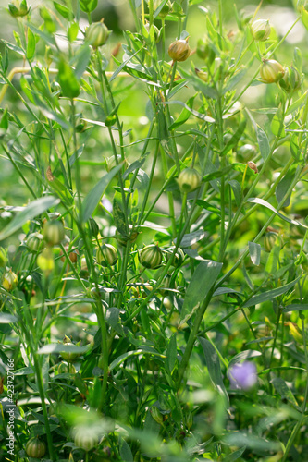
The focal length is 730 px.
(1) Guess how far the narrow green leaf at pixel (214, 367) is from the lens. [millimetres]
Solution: 270
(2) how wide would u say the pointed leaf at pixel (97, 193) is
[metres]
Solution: 0.004
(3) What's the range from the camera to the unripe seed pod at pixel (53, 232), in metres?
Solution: 0.229
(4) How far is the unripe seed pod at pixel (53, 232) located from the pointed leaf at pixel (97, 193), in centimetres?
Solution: 1.9
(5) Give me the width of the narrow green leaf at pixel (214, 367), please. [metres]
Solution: 0.005
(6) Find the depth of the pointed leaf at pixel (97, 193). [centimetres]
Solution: 22.7
